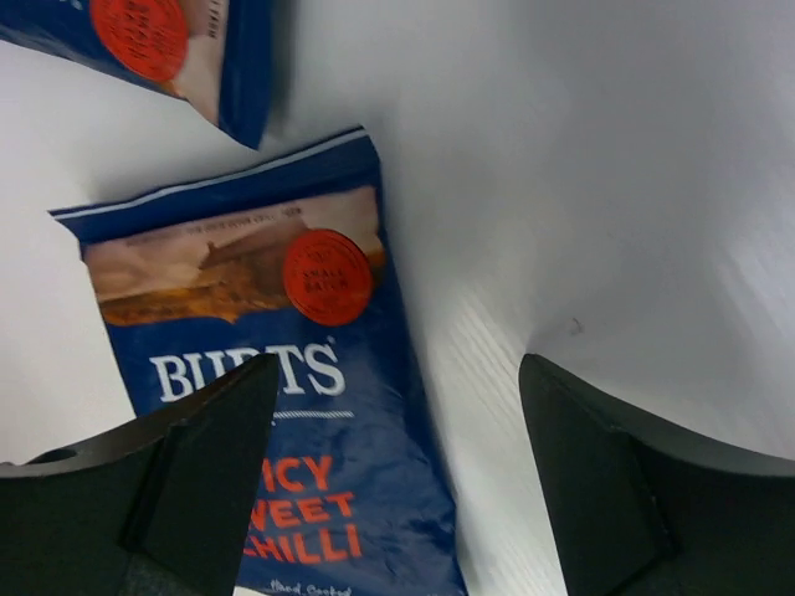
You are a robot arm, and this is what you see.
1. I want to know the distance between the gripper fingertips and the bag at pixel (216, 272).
The straight-line distance between the gripper tips and the bag at pixel (216, 272) is 2.7 inches.
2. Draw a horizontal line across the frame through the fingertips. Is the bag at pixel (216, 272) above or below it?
The bag at pixel (216, 272) appears above the fingertips in the frame.
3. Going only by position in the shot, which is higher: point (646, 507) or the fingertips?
The fingertips are higher in the shot.
